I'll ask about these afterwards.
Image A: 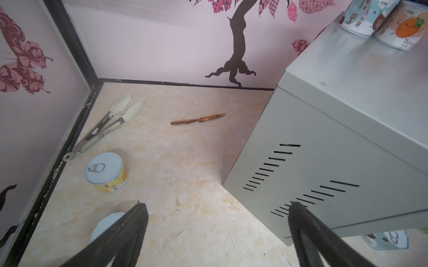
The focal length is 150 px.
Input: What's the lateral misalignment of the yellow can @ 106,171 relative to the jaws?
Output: 24.9 centimetres to the left
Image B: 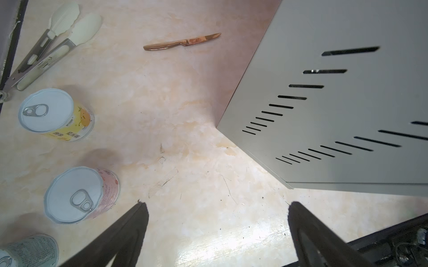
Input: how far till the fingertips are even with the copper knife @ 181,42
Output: 39.3 centimetres
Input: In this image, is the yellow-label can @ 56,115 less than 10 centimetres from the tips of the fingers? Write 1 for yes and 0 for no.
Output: 0
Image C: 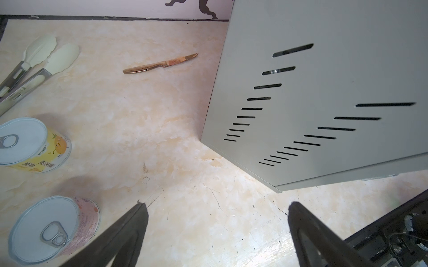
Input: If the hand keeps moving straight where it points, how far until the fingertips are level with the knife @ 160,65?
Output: 38.9 centimetres
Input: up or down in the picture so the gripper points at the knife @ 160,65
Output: up
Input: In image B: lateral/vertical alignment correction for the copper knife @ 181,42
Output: 8.7 centimetres to the left, 9.7 centimetres up
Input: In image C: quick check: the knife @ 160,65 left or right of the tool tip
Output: left
